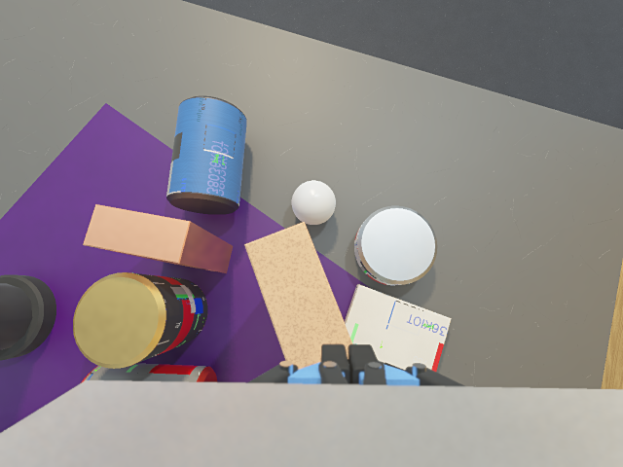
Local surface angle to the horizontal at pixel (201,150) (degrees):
9
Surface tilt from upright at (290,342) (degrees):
90
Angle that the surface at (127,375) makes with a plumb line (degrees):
30
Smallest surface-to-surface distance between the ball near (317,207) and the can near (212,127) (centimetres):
5.7
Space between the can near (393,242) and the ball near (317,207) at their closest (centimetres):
3.4
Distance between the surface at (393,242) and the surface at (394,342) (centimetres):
10.5
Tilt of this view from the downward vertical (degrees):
11
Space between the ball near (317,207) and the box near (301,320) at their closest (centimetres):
3.8
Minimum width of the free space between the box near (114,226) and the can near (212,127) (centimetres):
2.7
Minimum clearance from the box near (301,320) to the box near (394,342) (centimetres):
0.4
